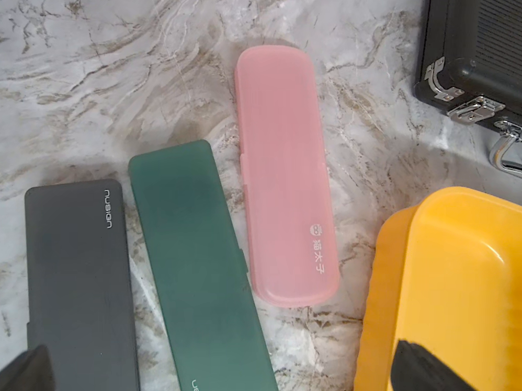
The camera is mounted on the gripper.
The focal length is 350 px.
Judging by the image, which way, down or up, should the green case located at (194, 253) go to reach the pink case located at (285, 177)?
up
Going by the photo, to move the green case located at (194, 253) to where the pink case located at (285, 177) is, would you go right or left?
right
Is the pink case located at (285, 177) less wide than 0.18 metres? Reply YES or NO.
YES
